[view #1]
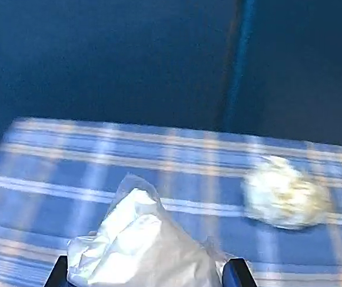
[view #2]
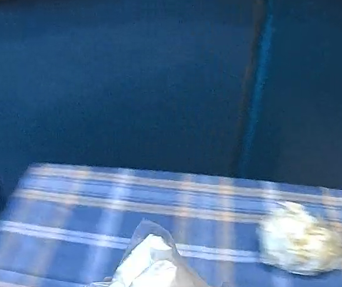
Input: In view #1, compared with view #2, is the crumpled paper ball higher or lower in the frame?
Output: Higher.
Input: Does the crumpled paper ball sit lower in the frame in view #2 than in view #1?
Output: Yes.
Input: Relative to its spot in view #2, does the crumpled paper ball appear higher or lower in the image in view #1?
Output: Higher.
